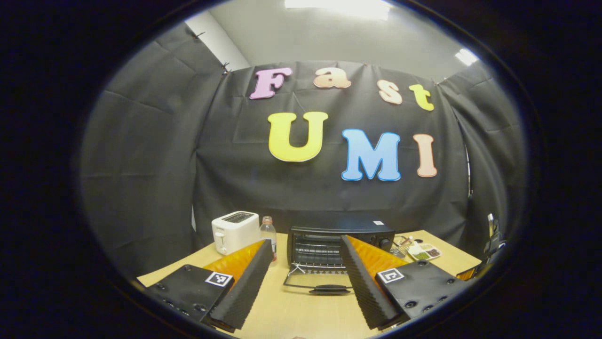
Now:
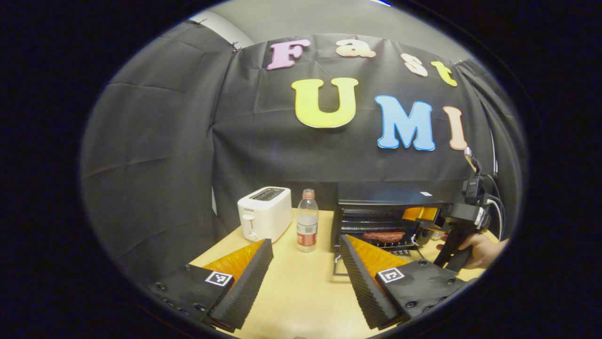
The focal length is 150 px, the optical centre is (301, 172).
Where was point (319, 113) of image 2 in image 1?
[288, 147]
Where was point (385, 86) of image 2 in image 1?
[355, 118]
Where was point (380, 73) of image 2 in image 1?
[352, 104]
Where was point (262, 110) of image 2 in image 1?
[240, 140]
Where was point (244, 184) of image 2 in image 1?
[220, 207]
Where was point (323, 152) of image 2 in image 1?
[290, 182]
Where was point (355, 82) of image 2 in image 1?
[325, 116]
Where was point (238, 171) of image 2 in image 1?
[216, 194]
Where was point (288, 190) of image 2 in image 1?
[256, 215]
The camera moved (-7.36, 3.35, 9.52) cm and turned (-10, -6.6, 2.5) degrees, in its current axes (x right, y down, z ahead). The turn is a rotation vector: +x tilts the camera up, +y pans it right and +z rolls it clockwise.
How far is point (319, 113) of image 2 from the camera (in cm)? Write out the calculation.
In image 1: (288, 147)
Lens distortion: too large to triangulate
Estimated depth ≈ 70.5 cm
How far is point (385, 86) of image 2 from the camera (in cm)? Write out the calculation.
In image 1: (355, 118)
Lens distortion: too large to triangulate
Estimated depth ≈ 61.5 cm
